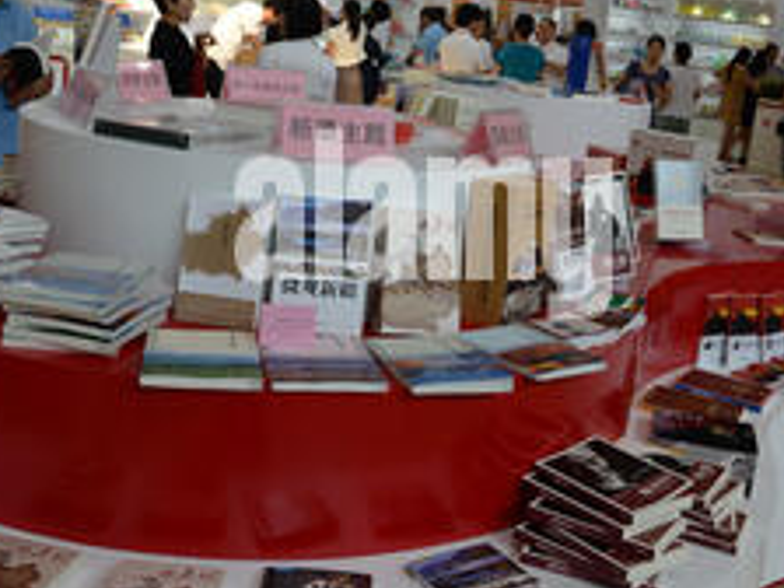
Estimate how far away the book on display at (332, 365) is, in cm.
185.2
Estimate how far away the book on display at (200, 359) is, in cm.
177.7
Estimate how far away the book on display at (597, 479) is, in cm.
199.8
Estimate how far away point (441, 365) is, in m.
1.944
